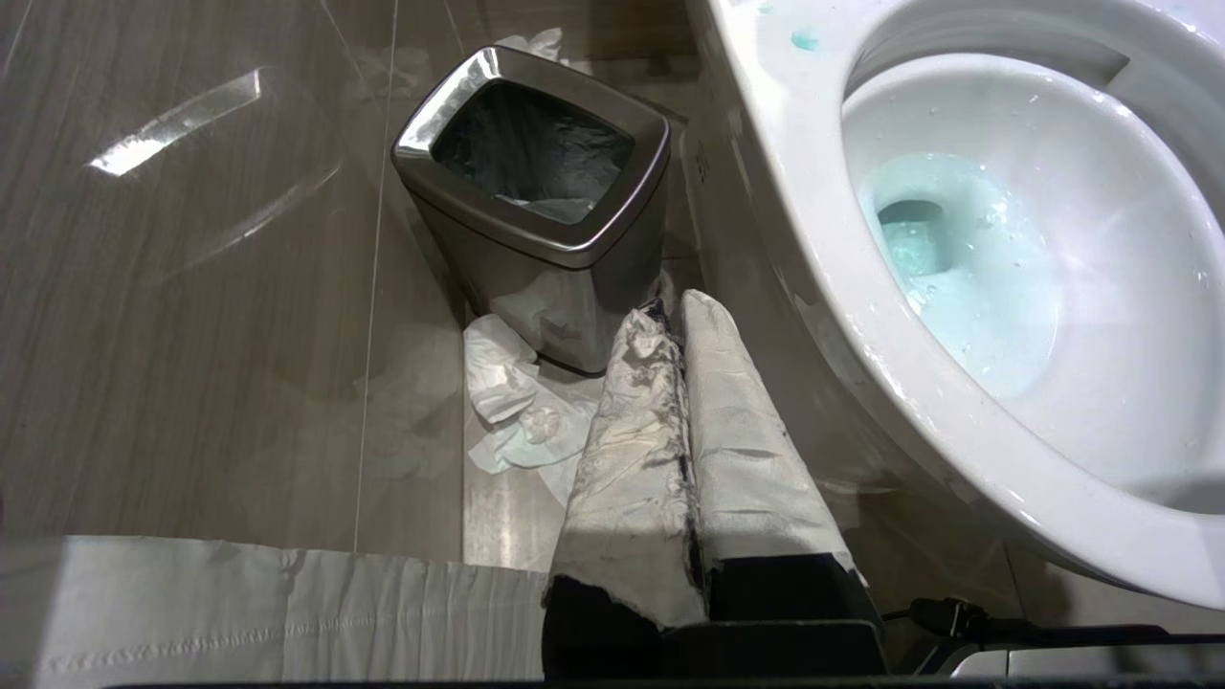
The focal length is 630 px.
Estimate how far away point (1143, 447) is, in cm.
42.7
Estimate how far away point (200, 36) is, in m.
0.316
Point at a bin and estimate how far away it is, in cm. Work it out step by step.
Position in the image: (529, 151)
Edge pixels: (470, 303), (603, 84)
Apparent size = √((603 − 470)² + (303 − 84)²) = 256 px
True size ≈ 27.9 cm
Depth = focal length × true size ÷ apparent size = 630 × 27.9 ÷ 256 = 68.7 cm
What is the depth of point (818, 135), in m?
0.411
